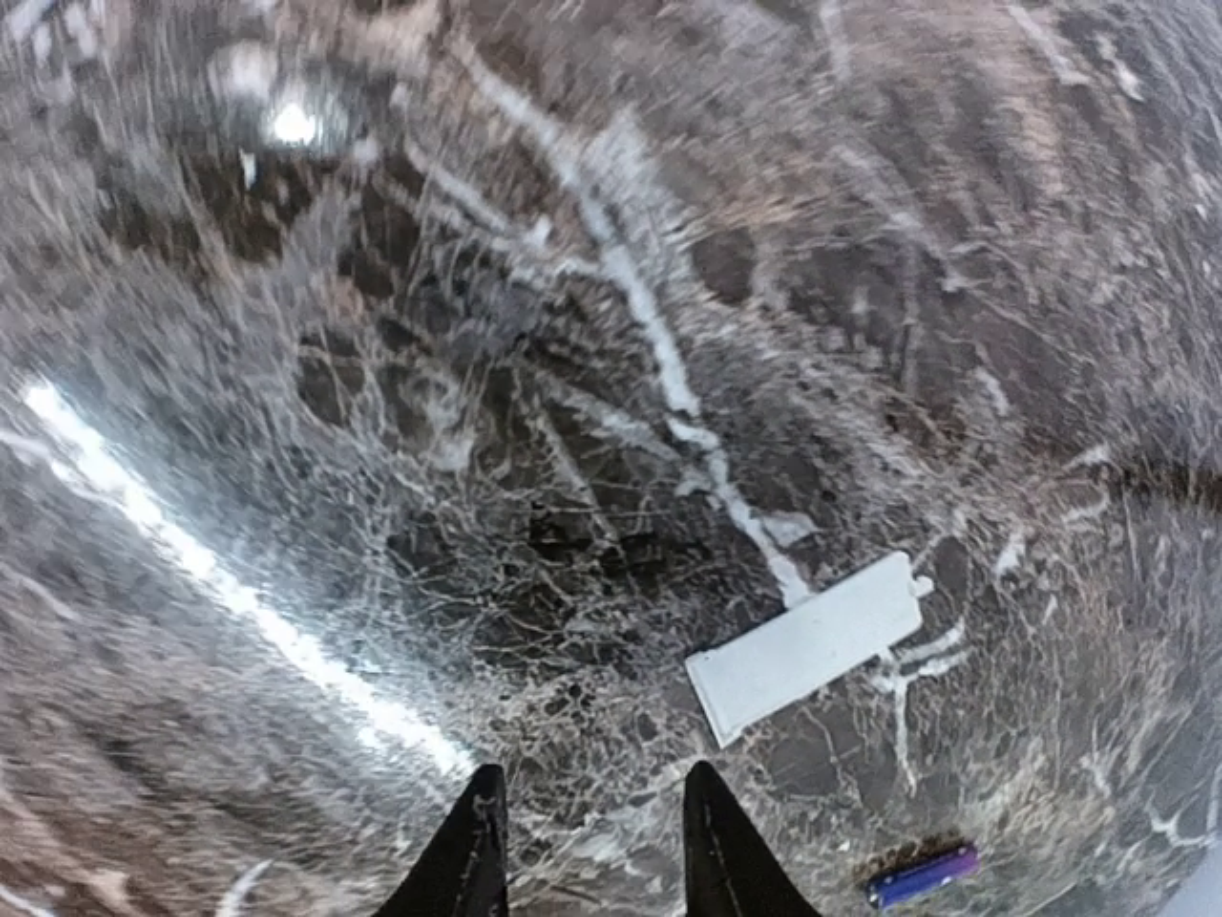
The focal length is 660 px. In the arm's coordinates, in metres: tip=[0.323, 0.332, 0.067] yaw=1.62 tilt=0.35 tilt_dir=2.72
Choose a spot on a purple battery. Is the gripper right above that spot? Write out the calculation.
Purple battery: at (888, 889)
Spot straight below the gripper: (560, 666)
Error right in the picture ≈ 0.104 m
Error up in the picture ≈ -0.097 m
Picture right, in the arm's axes = (cos(yaw), sin(yaw)) = (cos(1.62), sin(1.62)) = (-0.049, 0.999)
Picture up, in the arm's axes = (-sin(yaw), cos(yaw)) = (-0.999, -0.049)
Move = error right × picture right + error up × picture up = 0.104 × (-0.049, 0.999) + (-0.097) × (-0.999, -0.049) = (0.092, 0.109) m
Target = tip + move = (0.323, 0.332) + (0.092, 0.109) = (0.415, 0.441) m
Length of the move = √(0.092² + 0.109²) = 0.143 m
Lined up (within 0.02 m)? 0.143 ≥ 0.02, so no
